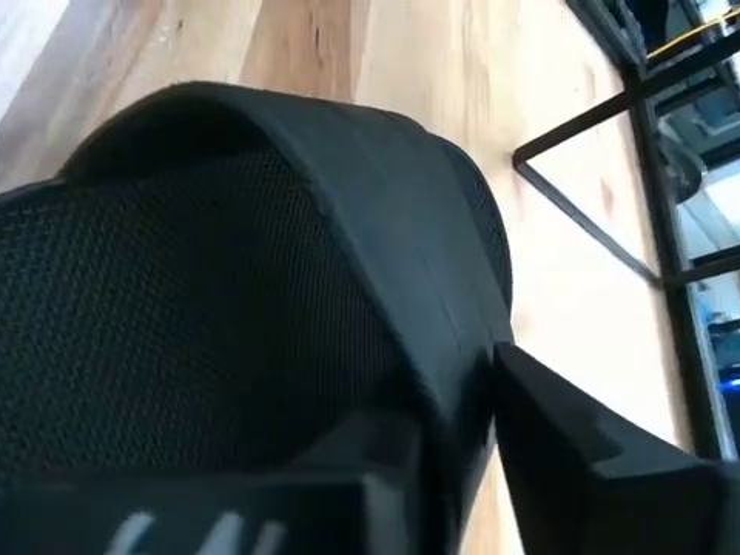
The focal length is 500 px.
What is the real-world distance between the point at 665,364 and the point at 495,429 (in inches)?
12.79

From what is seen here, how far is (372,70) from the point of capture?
21.5 cm

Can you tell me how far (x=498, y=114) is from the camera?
0.933 ft

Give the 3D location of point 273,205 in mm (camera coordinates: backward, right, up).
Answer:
(-106, -20, 15)

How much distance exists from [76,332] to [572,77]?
40.9cm

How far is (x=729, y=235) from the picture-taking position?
411.1 cm

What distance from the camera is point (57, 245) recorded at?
99 millimetres

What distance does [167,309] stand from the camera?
0.108 m

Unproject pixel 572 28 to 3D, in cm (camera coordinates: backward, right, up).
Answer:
(-43.8, 18.4, 22.7)

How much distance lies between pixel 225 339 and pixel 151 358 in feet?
0.048

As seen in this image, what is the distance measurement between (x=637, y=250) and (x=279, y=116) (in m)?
0.373

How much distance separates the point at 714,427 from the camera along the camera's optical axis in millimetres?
332

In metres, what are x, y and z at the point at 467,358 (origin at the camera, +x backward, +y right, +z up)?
(-0.094, 0.019, -0.015)

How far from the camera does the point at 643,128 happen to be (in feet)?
1.526

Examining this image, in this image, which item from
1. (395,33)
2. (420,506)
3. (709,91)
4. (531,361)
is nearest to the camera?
(420,506)

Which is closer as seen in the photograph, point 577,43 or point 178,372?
point 178,372

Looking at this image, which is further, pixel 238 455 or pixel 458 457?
pixel 238 455

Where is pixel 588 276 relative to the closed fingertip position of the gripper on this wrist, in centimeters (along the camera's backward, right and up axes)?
(-19.5, 11.5, 1.9)

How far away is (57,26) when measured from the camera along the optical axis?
0.132 m

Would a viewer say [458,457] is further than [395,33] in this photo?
No

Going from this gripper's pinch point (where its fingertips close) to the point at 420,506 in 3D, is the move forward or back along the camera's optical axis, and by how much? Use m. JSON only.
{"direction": "back", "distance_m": 0.038}

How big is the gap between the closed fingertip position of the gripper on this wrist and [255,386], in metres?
0.047

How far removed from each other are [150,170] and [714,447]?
1.271ft

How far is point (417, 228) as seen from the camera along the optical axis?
3.81 inches

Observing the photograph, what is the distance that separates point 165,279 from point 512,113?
0.251 metres

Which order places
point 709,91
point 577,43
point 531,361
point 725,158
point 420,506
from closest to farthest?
point 420,506
point 531,361
point 577,43
point 709,91
point 725,158

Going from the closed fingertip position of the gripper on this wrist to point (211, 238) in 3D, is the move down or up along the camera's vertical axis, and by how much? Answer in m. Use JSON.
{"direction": "up", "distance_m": 0.027}
